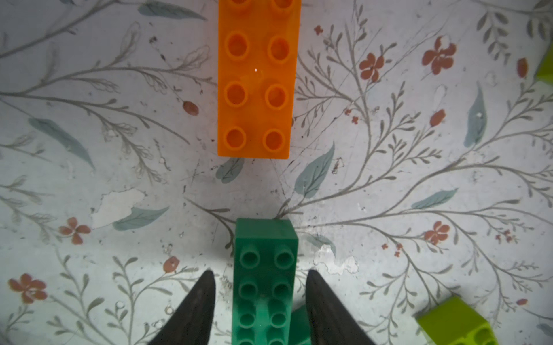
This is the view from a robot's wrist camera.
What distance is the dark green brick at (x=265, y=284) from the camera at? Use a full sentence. Measured from the camera, the dark green brick at (x=265, y=284) is 3.7 in away.
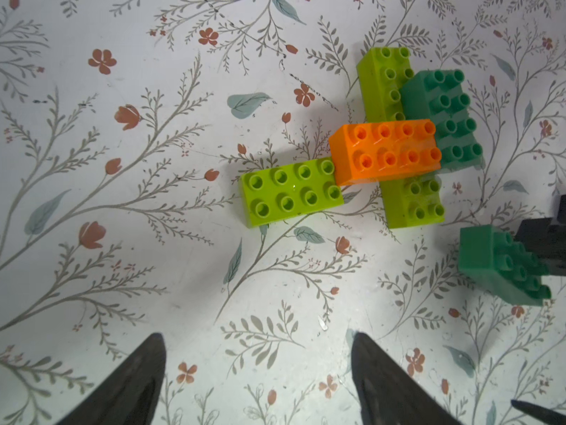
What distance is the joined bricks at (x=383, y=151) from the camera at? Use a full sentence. Measured from the camera, the joined bricks at (x=383, y=151) is 6.3 in away.
